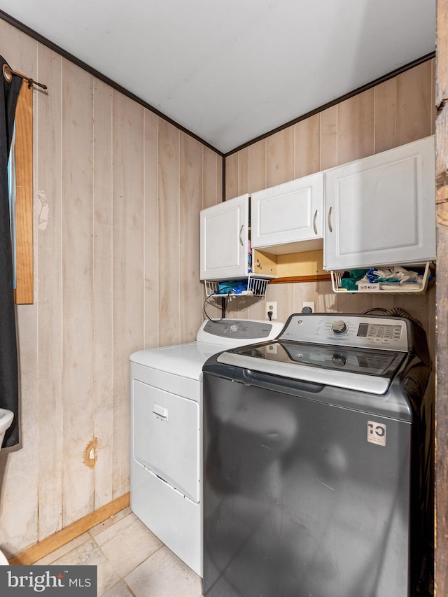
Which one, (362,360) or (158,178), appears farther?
(158,178)

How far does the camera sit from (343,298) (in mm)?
1696

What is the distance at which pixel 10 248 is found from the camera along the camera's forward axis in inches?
47.8

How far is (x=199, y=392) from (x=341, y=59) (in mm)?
1796

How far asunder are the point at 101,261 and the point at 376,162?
147cm

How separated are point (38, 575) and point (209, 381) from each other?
1.08 m

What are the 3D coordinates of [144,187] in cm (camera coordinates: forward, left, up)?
(178, 50, 70)

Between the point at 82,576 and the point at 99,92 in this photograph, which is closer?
the point at 82,576

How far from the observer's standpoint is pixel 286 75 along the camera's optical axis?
1.56 m

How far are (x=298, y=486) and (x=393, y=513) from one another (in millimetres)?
253

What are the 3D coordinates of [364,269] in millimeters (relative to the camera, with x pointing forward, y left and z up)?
(1433, -711, 149)

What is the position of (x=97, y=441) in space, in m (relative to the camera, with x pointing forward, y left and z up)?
(1.54, 0.69, -0.78)

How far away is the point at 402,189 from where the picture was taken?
4.04 ft

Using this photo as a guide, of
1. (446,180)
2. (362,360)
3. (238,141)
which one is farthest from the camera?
(238,141)

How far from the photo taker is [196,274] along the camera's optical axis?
2.13 m

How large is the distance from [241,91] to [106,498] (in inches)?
97.2

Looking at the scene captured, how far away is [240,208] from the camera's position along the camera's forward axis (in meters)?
1.83

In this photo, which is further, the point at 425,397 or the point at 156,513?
the point at 156,513

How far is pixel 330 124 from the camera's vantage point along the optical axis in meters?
1.76

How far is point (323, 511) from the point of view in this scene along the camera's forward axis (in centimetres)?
80

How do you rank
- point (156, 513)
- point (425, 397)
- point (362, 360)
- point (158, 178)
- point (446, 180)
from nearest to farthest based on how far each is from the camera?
point (446, 180) → point (425, 397) → point (362, 360) → point (156, 513) → point (158, 178)

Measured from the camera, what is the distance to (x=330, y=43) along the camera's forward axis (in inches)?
53.8

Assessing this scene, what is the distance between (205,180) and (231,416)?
5.92 feet
